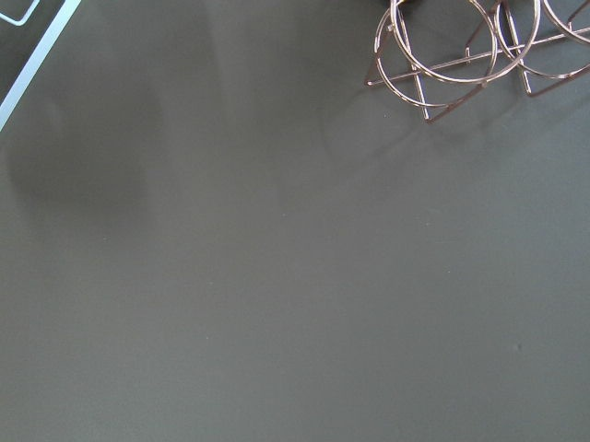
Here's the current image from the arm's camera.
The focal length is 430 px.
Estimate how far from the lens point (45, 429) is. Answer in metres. 0.380 metres
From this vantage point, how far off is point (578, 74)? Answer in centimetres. 34.8 centimetres
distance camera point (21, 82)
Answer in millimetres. 369 millimetres
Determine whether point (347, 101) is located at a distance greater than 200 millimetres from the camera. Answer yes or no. Yes
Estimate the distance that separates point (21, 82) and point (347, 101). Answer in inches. 11.1 inches
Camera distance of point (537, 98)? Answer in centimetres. 36.7 centimetres
